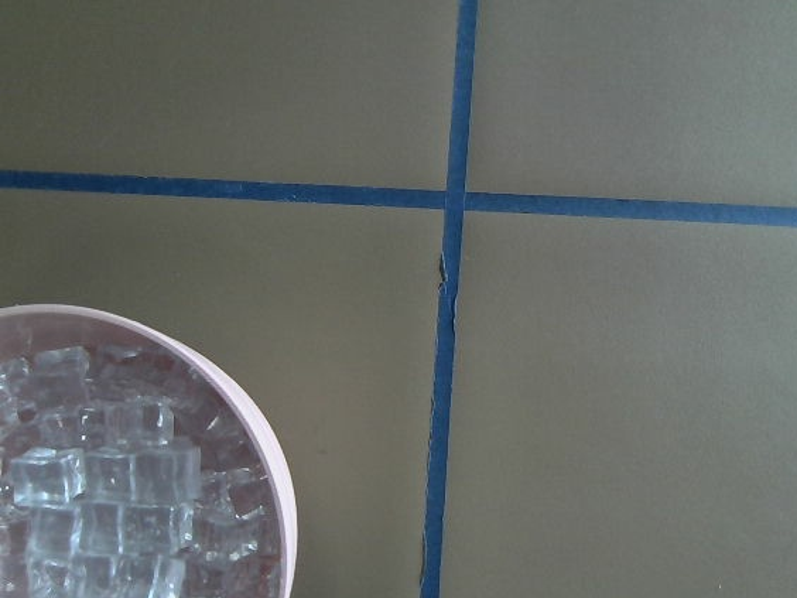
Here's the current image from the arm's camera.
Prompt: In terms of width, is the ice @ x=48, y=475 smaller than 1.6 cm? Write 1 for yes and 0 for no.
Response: 0

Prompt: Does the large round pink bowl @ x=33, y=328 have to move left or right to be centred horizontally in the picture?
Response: right

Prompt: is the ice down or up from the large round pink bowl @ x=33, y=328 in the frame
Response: down

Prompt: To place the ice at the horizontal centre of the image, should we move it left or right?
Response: right

